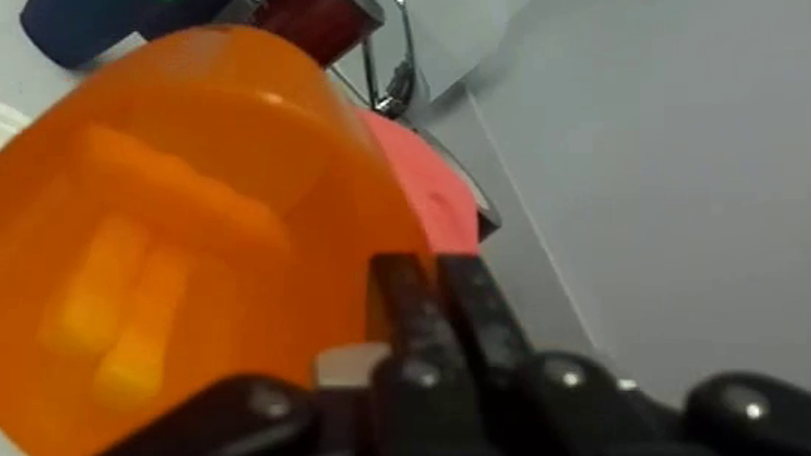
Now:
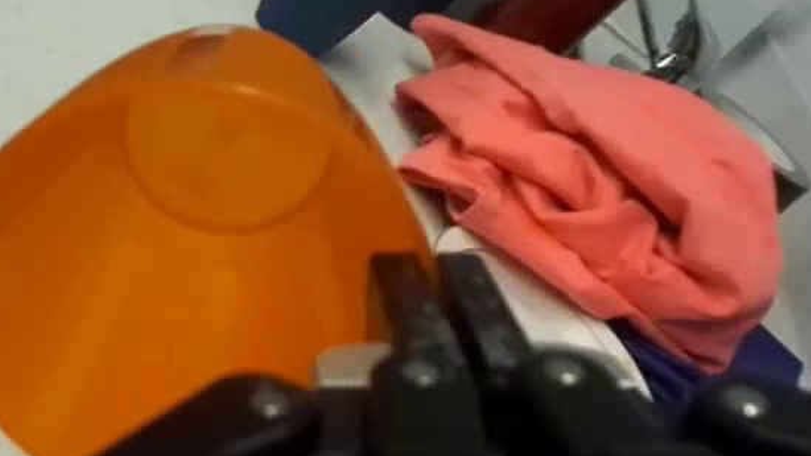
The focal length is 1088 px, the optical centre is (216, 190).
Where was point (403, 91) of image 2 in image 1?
hidden
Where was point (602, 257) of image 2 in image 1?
hidden
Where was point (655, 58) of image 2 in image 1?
[374, 100]
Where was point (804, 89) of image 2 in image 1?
[494, 139]
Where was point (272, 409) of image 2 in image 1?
on the gripper
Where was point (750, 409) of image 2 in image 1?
on the gripper
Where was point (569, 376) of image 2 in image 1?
on the gripper
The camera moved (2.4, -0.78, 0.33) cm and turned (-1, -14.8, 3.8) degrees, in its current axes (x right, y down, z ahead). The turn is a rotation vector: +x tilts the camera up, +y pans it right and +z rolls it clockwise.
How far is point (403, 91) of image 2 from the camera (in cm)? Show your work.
Same point in image 1: hidden, so can't triangulate
Depth by eye ≈ 74.5 cm
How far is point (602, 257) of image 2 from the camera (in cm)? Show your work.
Same point in image 1: hidden, so can't triangulate
Depth by eye ≈ 67.7 cm
